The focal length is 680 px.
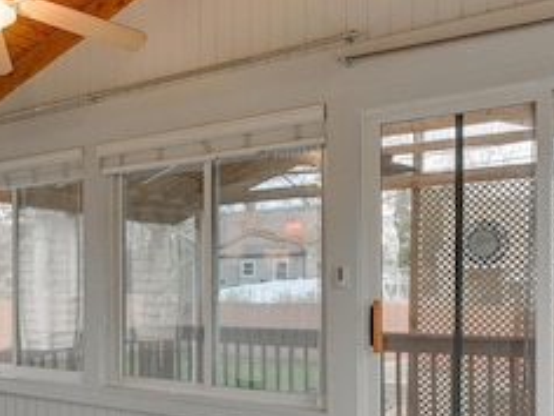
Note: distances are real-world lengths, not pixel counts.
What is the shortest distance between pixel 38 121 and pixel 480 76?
118 inches

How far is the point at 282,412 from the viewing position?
3825 millimetres

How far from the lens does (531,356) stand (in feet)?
11.1

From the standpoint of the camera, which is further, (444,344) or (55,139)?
(55,139)

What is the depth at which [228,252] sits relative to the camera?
13.8 ft

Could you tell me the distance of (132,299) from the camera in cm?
452

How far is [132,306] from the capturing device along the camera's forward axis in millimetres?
4507

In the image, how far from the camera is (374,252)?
3730 mm

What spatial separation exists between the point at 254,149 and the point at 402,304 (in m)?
1.22

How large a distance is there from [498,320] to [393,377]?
1.94 ft

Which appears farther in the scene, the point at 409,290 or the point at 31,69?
the point at 31,69

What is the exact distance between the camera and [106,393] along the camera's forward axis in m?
4.40

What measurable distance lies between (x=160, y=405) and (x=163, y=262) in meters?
0.92

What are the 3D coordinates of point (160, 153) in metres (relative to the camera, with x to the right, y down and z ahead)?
(-0.77, -0.34, 4.39)

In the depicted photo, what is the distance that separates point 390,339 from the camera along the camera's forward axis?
145 inches

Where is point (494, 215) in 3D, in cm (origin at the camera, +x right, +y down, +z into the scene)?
(100, 5, 354)

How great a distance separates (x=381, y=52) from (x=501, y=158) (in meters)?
0.80

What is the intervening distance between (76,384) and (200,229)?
1462mm

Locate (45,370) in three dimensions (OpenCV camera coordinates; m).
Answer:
(-1.74, 1.22, 4.82)

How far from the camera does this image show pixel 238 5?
4207 millimetres

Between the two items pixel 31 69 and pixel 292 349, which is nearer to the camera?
pixel 292 349
